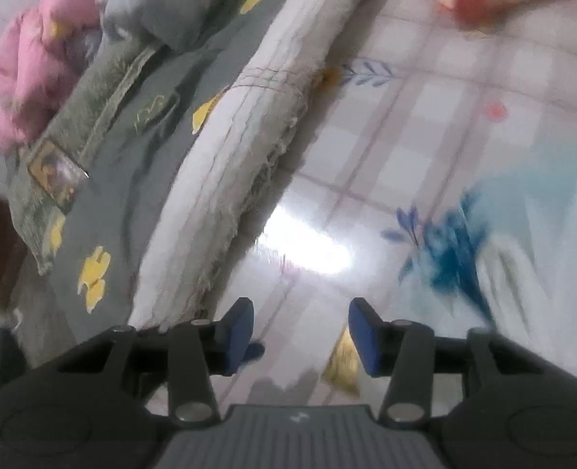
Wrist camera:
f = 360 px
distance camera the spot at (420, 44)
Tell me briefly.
Roughly 35.3 cm from the viewpoint.
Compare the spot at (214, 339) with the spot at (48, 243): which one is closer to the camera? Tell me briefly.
That's the spot at (214, 339).
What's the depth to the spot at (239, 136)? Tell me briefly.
Somewhere near 33.4 cm.
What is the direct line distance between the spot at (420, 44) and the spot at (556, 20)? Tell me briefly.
Roughly 17.4 cm in a straight line.
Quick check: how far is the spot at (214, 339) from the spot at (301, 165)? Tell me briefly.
It comes to 29.1 cm.
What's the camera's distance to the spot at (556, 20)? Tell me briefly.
That's 26.7 cm.
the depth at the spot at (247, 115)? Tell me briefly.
The spot at (247, 115) sits about 33.9 cm away.
